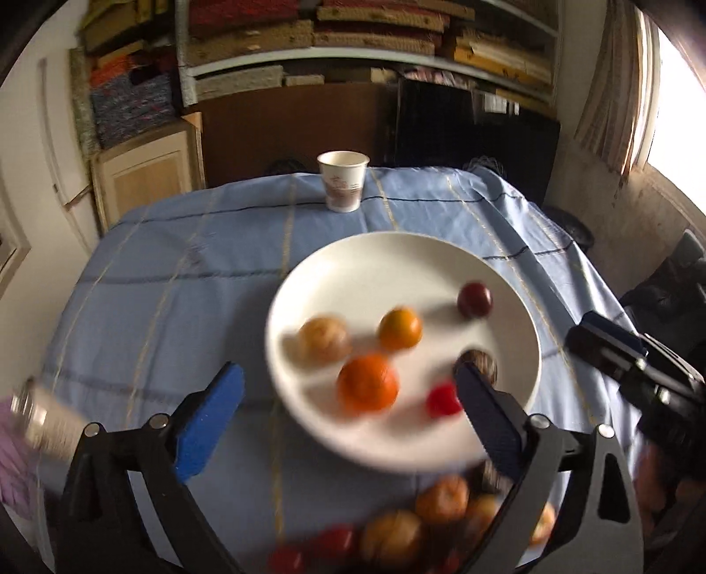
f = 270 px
(1) Camera-wise, the spot at pixel <244, 257> or the spot at pixel <365, 368>, which is closer?
A) the spot at pixel <365, 368> B) the spot at pixel <244, 257>
Solution: A
(2) Camera-wise, the spot at pixel <353, 169> or the spot at pixel <472, 501>, which is closer?
A) the spot at pixel <353, 169> B) the spot at pixel <472, 501>
Solution: B
(3) Camera-wise, the spot at pixel <295, 297> or the spot at pixel <162, 224>, which is closer?
A) the spot at pixel <162, 224> B) the spot at pixel <295, 297>
Solution: B
(4) Any idea how far the spot at pixel <365, 368> is from the spot at pixel <472, 501>?
A) 2.4 centimeters B) 4.3 centimeters C) 7.6 centimeters D) 13.5 centimeters
Solution: D
(5) Give the 3D distance separating the spot at pixel <162, 224> and the spot at pixel <295, 297>.
A) 62.9 centimeters B) 115.1 centimeters C) 34.3 centimeters
Solution: C
(6) Compute the depth of the spot at pixel <354, 478> in camera coordinates.
A) 25.4 centimeters B) 17.0 centimeters C) 38.1 centimeters D) 57.0 centimeters
Solution: B
(7) How far is the spot at pixel <354, 478> located from the spot at pixel <353, 169>?
A) 8.5 centimeters B) 36.8 centimeters C) 4.1 centimeters D) 17.7 centimeters
Solution: B
